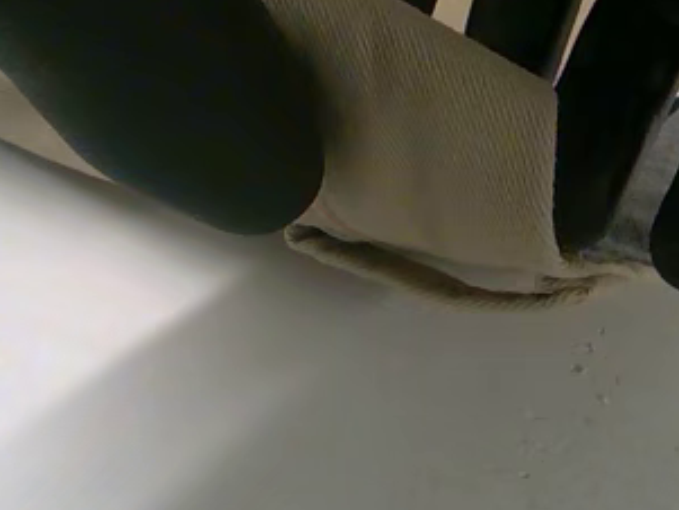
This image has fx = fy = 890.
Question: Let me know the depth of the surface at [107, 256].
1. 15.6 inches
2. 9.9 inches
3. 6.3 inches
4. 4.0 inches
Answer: 3

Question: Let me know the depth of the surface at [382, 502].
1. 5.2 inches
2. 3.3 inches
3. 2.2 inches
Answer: 1

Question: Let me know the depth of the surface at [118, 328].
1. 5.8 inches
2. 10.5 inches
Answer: 1

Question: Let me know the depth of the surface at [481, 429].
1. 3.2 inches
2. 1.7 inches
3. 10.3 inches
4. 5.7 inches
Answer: 4

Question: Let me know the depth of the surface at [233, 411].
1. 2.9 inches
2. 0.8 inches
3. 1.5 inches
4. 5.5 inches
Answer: 4

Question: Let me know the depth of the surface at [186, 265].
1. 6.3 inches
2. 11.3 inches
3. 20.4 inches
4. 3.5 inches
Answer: 1

